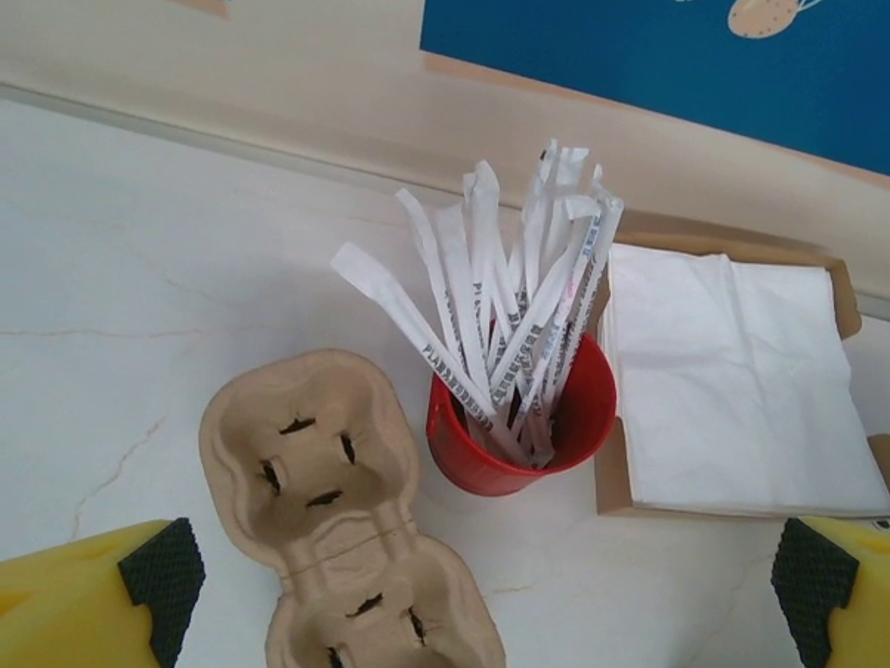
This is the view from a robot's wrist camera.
**Question:** With left and right reversed by mistake, which of the red cup located at [589, 398] or the brown cardboard cup carrier located at [306, 439] would be picked as 'the one on the left'?
**Answer:** the red cup

**Question:** To open up the sideways distance to the red cup located at [589, 398], should the arm shift left or right as seen by the wrist camera?
**Answer:** left

